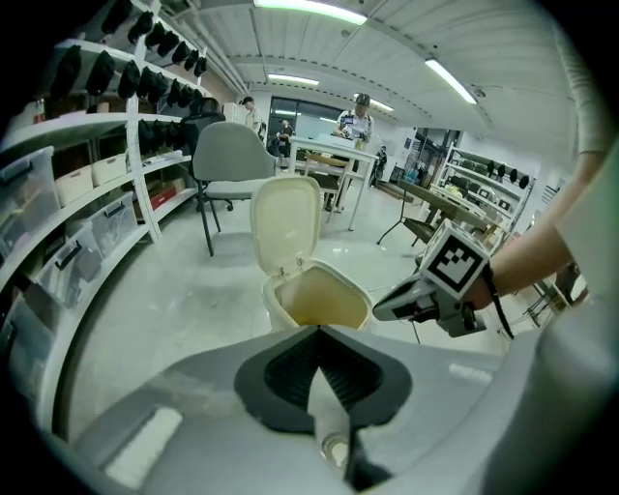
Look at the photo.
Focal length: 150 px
pixel column 380, row 203 vs the grey chair near column 227, row 160 farther: pixel column 380, row 203
depth of pixel column 410, row 257: 1312mm
pixel column 235, row 237 depth: 1133mm
distance to pixel column 370, row 248 minus distance to pixel column 251, row 154: 744mm
depth to pixel column 293, row 165: 1106mm
pixel column 396, row 276 depth: 1049mm
spatial distance the grey chair near column 227, row 160 to pixel column 251, row 154: 115mm
